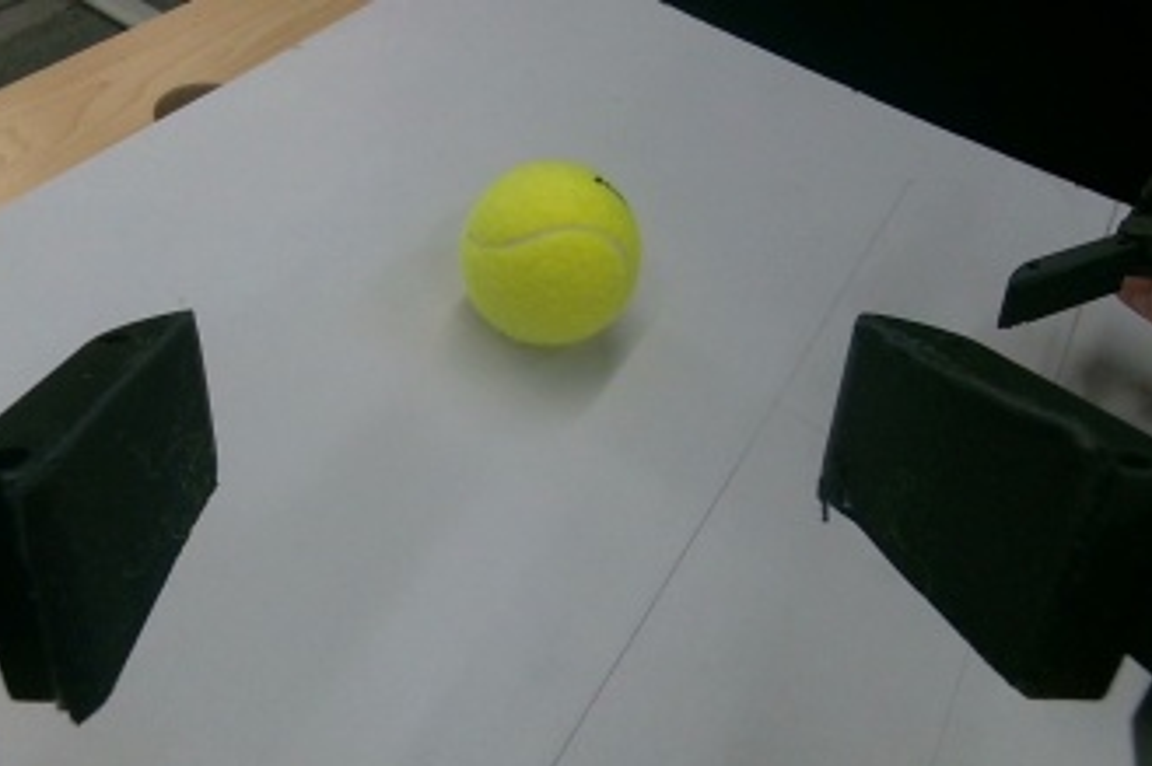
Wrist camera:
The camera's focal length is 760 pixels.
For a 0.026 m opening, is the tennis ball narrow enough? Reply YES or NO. NO.
